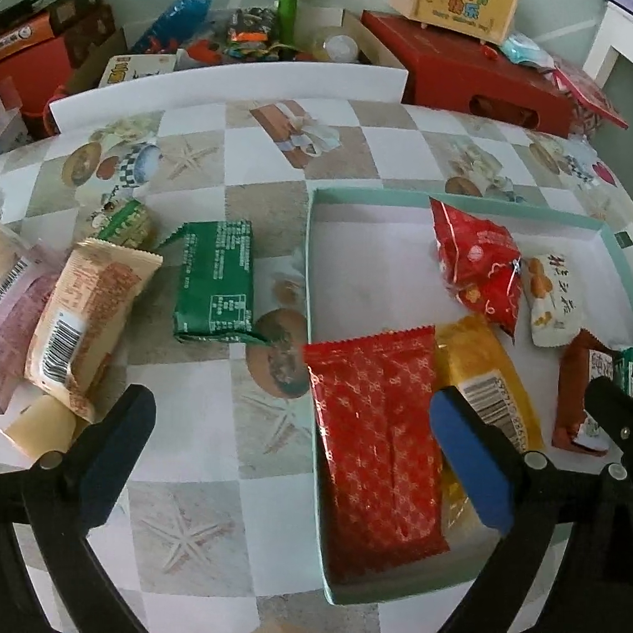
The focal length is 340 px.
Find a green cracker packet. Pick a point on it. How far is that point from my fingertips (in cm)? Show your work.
Where the fingertips would meet: pixel (289, 382), depth ≈ 13.1 cm
Green cracker packet: pixel (213, 305), depth ≈ 17.3 cm
Forward = object depth − fingertip depth = 17.3 − 13.1 = 4.2 cm
Right of the fingertips ≈ -4.0 cm
Down from the fingertips ≈ -2.8 cm
Straight-line distance = √(forward² + right² + down²) = √(4.2² + (-4.0)² + (-2.8)²) = 6.4 cm
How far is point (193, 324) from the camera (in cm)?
16.9
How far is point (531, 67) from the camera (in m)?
0.411
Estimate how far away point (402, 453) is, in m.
0.132
